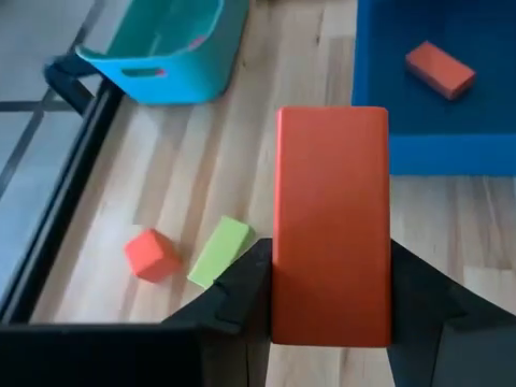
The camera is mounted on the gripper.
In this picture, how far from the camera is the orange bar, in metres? About 0.088 m.
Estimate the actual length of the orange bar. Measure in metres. About 0.061 m.
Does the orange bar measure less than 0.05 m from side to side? Yes.
